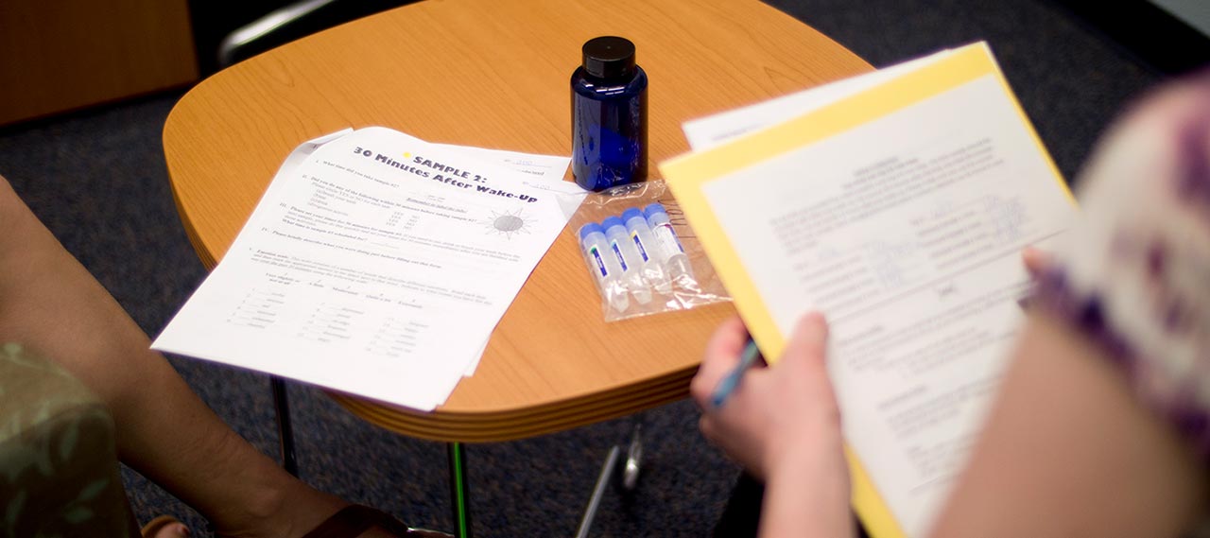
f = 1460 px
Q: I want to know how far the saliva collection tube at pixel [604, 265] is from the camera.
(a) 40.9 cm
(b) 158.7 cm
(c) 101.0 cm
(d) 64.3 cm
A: c
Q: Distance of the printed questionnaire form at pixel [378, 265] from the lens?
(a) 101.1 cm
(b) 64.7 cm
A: a
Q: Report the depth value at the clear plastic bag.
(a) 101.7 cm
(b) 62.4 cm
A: a
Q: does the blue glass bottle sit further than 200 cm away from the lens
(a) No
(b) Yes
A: a
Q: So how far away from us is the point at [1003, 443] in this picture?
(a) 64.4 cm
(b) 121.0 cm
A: a
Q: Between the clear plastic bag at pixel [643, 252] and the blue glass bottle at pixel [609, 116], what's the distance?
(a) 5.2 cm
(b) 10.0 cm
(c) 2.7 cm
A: b
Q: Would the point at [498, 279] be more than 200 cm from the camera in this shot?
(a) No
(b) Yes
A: a
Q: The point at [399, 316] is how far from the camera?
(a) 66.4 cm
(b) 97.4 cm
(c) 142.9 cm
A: b
